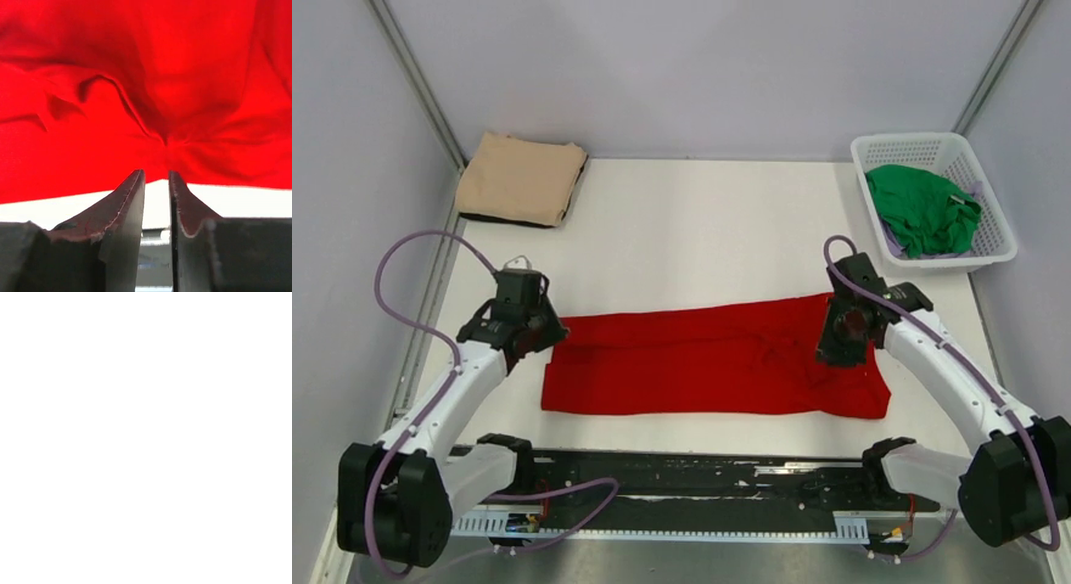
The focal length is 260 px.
In which direction and by how much should the end effector translate sideways to align with the red cloth at [153, 73], in m? Use signs: + is right. Answer: -0.003
how far do I still have to push forward to be even with the red cloth at [153, 73]
Answer in m. Answer: 0.085
